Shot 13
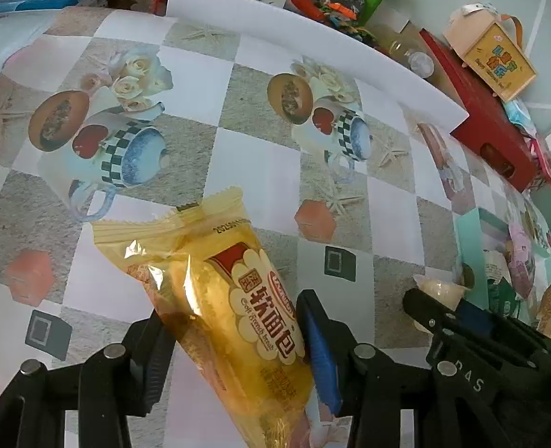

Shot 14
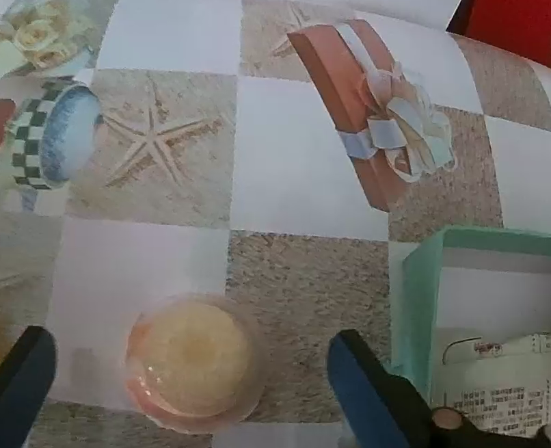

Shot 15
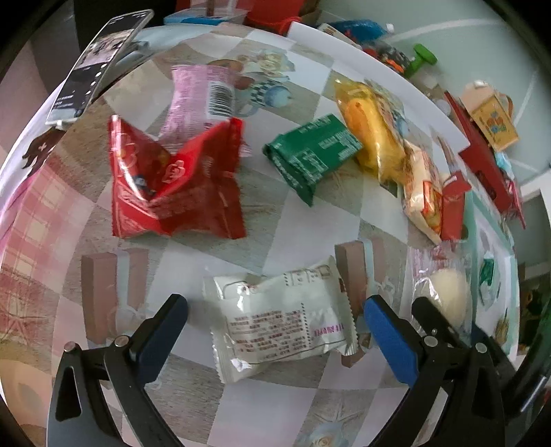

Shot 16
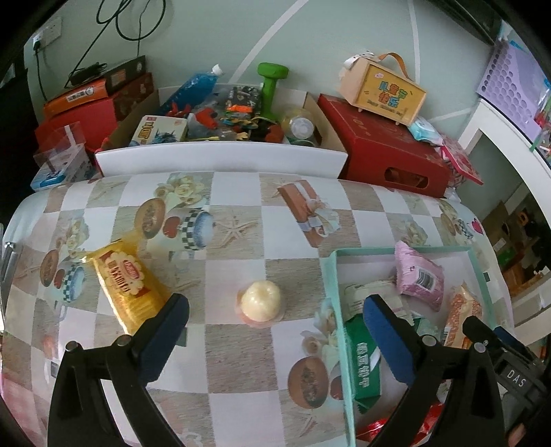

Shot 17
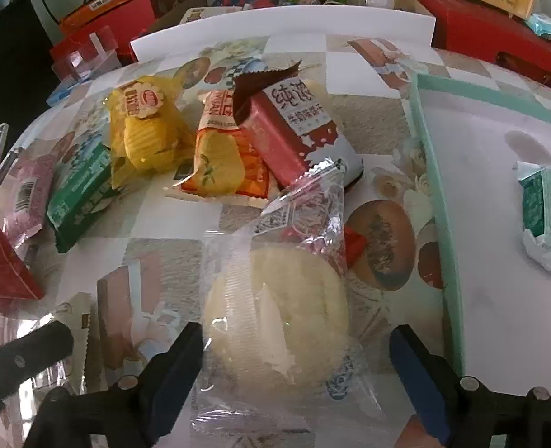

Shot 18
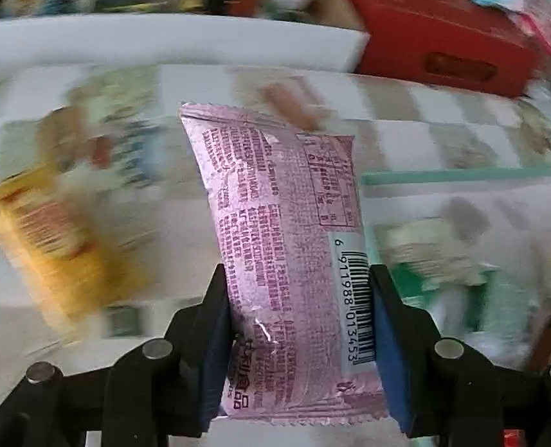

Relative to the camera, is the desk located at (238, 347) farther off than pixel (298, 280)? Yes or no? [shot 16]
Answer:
no
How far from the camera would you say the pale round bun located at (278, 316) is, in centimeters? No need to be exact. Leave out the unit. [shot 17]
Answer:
10
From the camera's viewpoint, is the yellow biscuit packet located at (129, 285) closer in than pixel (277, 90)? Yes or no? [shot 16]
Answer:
yes
